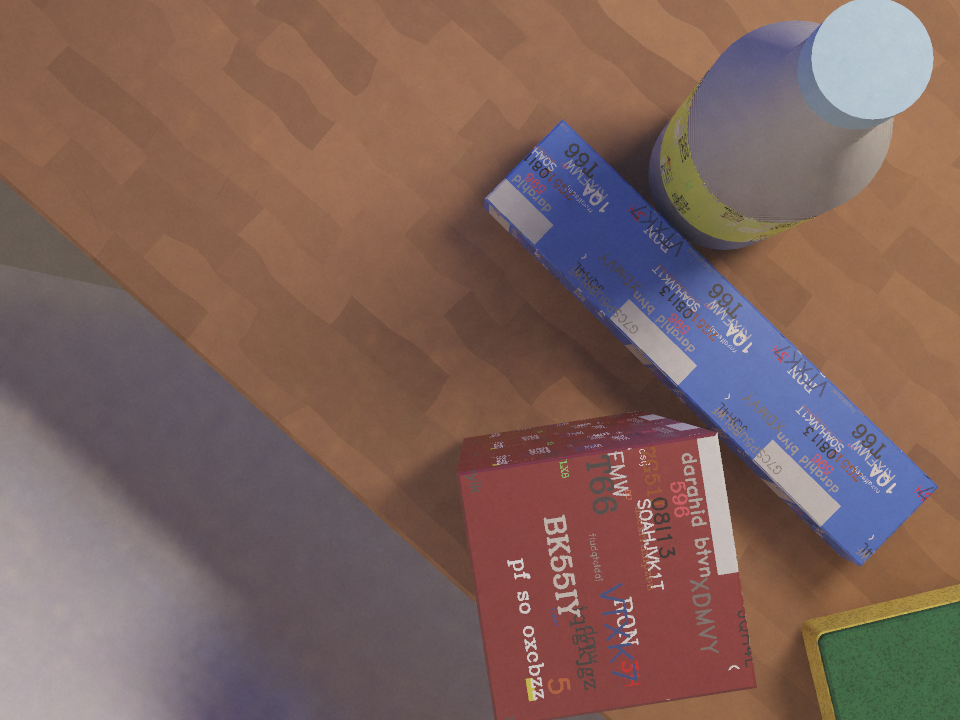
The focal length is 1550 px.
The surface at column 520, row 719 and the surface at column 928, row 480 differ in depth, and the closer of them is the surface at column 520, row 719.
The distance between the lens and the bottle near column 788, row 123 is 42 cm.
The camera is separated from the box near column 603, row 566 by 41 cm.
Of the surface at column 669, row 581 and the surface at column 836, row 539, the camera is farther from the surface at column 836, row 539.
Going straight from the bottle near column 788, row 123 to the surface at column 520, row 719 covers 18 cm.
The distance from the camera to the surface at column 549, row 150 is 58 cm.
